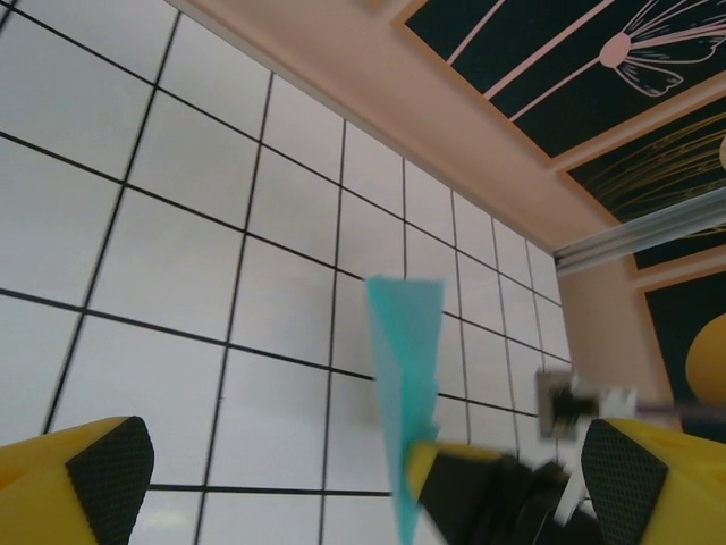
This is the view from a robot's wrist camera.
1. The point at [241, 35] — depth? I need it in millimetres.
456
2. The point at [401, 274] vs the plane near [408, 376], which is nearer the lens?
plane near [408, 376]
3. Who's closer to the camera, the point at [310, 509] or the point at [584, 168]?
point at [310, 509]
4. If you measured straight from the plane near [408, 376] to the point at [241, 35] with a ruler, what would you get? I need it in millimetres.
378
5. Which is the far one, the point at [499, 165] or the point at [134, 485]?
point at [499, 165]
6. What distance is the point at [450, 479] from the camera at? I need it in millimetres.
265
